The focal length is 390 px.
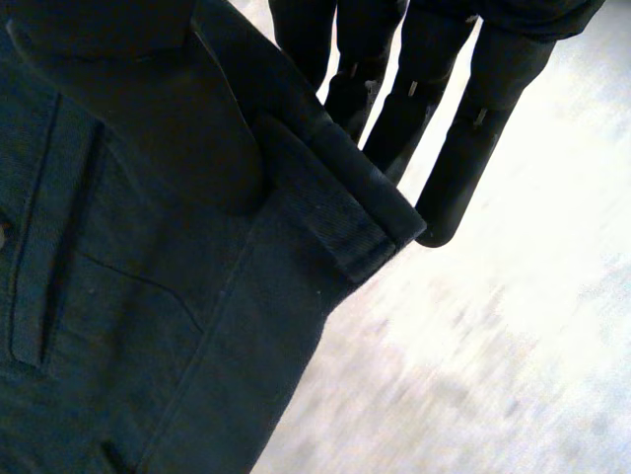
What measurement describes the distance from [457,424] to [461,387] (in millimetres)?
37

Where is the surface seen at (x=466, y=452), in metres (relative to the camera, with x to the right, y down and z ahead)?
(0.160, 0.226, 0.398)

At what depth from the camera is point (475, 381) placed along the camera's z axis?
0.41 m

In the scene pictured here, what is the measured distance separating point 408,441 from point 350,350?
0.11m

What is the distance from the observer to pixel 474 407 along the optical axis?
40.9 centimetres

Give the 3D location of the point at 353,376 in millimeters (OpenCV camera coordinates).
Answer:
(45, 156, 425)

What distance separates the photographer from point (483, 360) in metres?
0.42

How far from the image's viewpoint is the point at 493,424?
0.41 metres

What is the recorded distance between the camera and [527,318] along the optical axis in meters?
0.43

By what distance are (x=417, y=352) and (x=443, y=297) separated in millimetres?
67

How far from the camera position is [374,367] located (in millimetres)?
426

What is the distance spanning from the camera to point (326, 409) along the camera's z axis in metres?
0.41

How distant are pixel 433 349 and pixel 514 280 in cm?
12.2

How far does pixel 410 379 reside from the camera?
0.42 m

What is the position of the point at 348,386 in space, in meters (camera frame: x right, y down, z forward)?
(0.040, 0.166, 0.421)

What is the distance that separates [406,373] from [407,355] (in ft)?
0.06

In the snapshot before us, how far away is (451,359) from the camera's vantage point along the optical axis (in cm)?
42.1

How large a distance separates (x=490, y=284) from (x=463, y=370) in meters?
0.10
